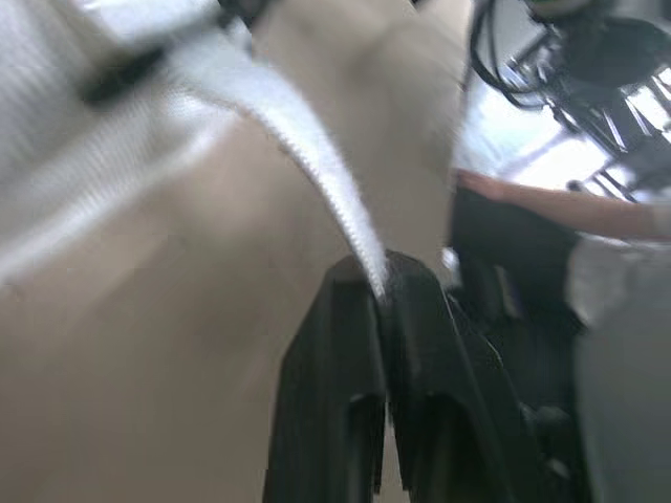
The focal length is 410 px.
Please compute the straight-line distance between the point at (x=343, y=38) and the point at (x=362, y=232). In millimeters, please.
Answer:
214 mm
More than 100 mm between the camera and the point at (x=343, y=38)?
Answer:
Yes.
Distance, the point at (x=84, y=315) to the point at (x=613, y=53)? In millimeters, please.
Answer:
323 mm
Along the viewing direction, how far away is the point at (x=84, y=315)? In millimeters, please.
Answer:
90 mm.
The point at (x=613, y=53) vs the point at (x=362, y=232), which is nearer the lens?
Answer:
Looks like the point at (x=362, y=232).
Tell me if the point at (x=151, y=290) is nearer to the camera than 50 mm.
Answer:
No.
